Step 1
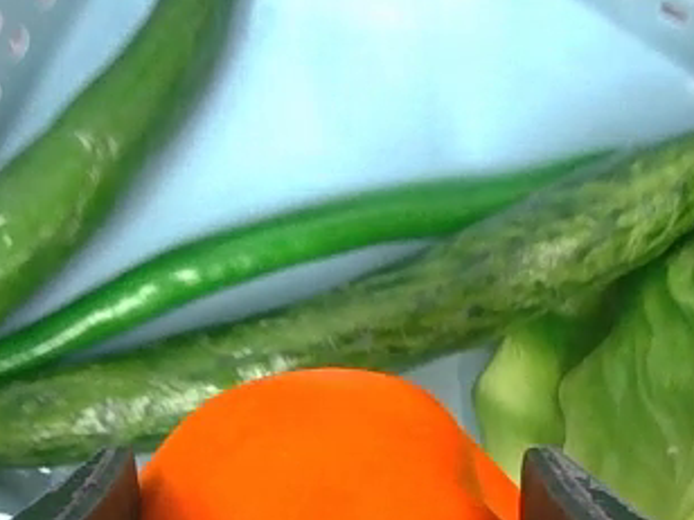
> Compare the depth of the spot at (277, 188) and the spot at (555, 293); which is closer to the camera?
The spot at (555, 293)
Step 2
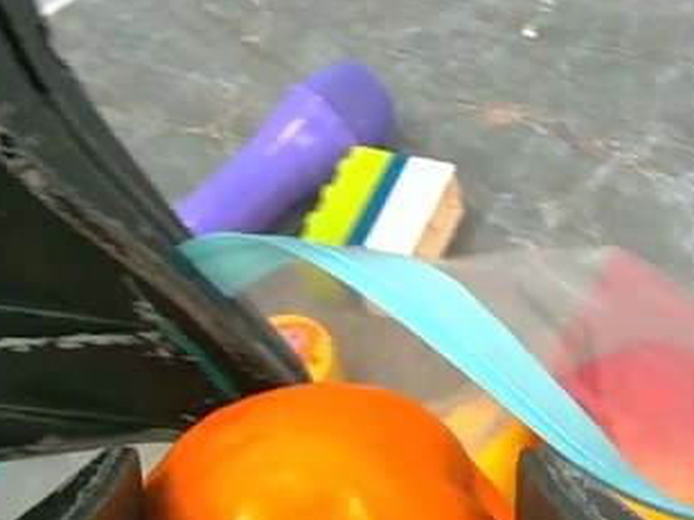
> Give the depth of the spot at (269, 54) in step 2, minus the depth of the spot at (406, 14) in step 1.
10.9 inches
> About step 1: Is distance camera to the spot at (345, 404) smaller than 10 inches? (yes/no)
Yes
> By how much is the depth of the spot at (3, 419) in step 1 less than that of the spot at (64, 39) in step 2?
14.1 inches
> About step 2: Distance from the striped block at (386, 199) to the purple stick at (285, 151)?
2.2 inches
